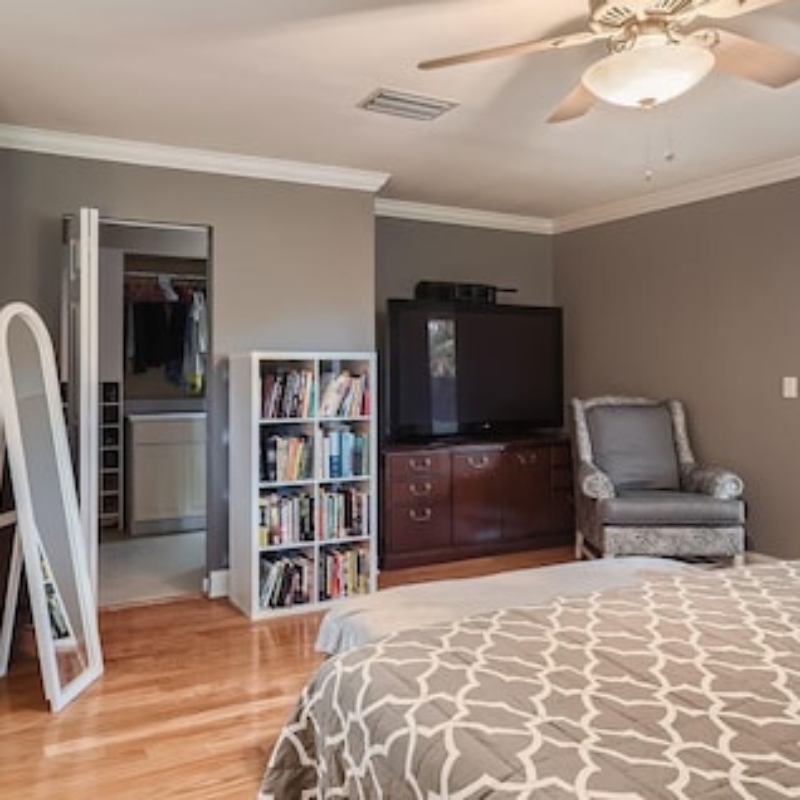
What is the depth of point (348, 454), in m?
3.934
